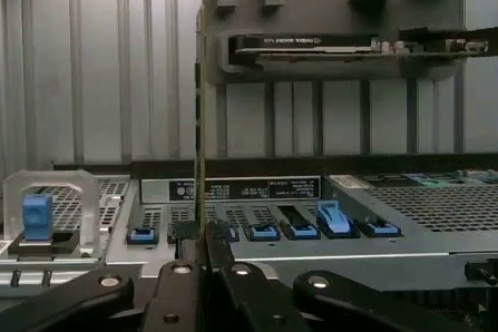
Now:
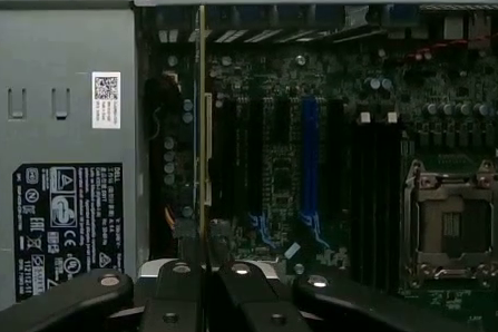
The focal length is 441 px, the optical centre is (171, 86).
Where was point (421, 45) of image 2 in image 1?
hidden
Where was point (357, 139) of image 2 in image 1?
hidden
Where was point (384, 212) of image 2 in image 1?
out of view
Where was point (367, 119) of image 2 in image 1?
hidden
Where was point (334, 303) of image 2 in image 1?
on the gripper
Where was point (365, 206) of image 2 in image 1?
out of view
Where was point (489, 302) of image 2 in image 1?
out of view
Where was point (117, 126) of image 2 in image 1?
out of view
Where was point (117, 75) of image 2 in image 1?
out of view
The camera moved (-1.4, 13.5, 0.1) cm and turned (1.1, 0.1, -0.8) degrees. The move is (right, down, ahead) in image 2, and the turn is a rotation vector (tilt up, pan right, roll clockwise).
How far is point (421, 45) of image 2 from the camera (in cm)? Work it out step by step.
Match in image 1: hidden, so can't triangulate
Estimated depth ≈ 33.9 cm
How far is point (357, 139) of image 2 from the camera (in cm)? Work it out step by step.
Match in image 1: hidden, so can't triangulate
Estimated depth ≈ 34.2 cm
